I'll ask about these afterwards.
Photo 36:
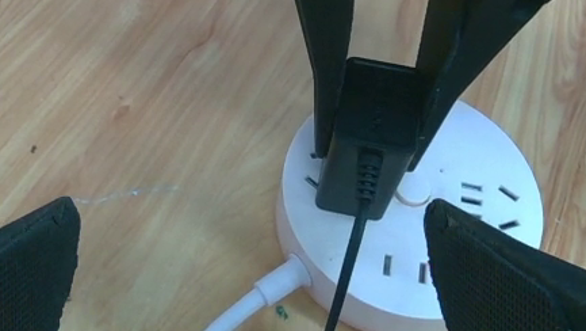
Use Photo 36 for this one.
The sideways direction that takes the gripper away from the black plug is left.
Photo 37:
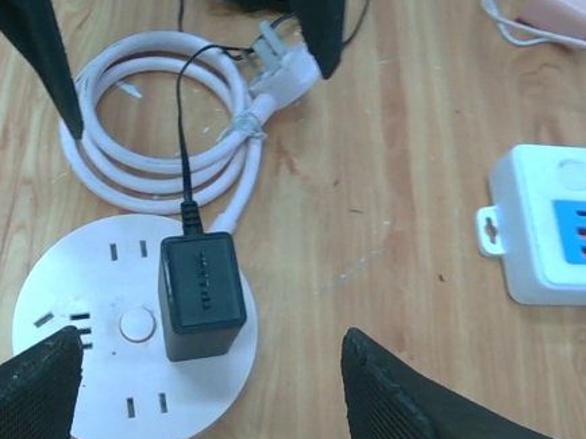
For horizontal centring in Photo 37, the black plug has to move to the right.
